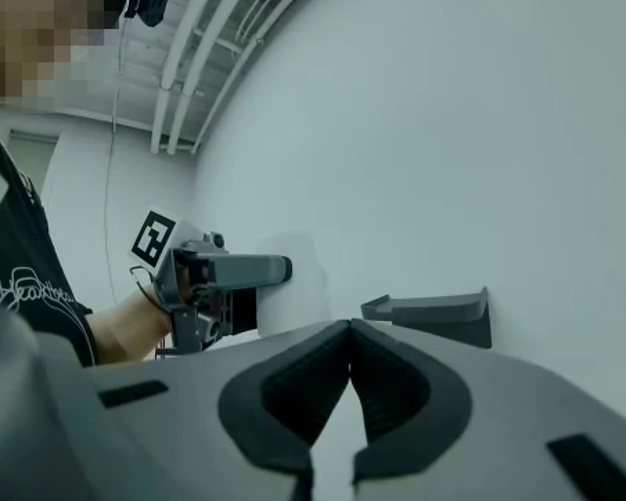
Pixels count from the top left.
<question>Looking from the camera, how much further away is point (272, 76) than point (399, 28) in metres?</question>
<answer>0.502</answer>
<question>which one closer to camera, the holder @ (432, 313) or point (298, 222)?</question>
<answer>holder @ (432, 313)</answer>
<question>Tell me the distance between point (186, 166) and the holder @ (432, 313). [metres]</question>
<answer>2.685</answer>
<question>With point (371, 336) as zero, what's the depth of point (247, 87) in metres?</question>
<answer>0.989</answer>
